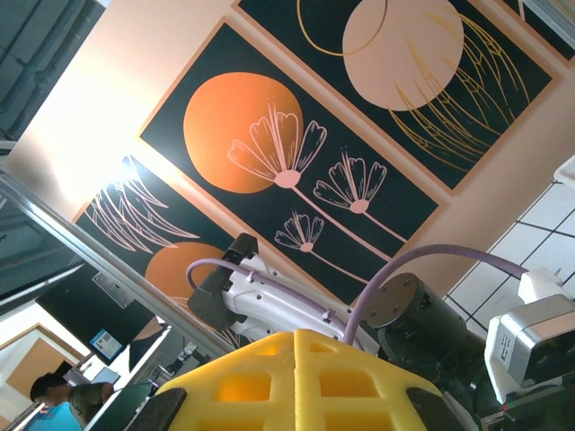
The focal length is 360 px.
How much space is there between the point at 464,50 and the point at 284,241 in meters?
0.557

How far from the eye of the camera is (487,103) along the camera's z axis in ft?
2.467

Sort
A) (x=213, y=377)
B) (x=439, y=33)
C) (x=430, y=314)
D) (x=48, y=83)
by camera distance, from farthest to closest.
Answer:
(x=48, y=83) → (x=439, y=33) → (x=430, y=314) → (x=213, y=377)

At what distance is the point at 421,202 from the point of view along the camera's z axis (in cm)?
78.4

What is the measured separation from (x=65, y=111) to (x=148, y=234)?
0.323 metres

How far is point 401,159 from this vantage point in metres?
0.774

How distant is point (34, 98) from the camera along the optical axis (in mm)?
3291

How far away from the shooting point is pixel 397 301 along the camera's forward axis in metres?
0.292

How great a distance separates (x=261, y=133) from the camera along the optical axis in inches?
30.38

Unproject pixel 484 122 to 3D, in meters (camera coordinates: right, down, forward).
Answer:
(0.425, -0.208, 0.757)

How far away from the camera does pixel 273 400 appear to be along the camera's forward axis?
6.1 centimetres

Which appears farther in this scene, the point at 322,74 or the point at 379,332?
the point at 322,74

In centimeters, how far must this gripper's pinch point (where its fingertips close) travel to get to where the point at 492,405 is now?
22.3

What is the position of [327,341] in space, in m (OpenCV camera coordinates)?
(0.009, 0.029, 0.083)

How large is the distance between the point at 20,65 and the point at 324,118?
372.7 centimetres

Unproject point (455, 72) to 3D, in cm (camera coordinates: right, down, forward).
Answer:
(35.7, -31.1, 74.5)

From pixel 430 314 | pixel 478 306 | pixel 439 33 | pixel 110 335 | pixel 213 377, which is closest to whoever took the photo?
pixel 213 377

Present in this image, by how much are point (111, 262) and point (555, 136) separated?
3.313 ft

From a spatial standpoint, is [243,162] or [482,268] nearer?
[482,268]

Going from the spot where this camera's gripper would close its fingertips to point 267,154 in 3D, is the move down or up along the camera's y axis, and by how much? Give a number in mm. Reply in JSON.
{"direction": "up", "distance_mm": 175}

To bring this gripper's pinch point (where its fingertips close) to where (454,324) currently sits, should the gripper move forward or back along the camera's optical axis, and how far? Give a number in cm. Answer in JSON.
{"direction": "forward", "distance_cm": 19.0}

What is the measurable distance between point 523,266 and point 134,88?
83.5 centimetres

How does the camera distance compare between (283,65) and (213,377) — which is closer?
(213,377)

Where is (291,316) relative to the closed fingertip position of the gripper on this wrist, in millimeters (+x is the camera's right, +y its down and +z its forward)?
(2, 69, 285)

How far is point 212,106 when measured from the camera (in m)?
0.764

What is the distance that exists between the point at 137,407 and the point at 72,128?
69.7cm

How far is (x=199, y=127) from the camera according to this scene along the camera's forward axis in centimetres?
77.2
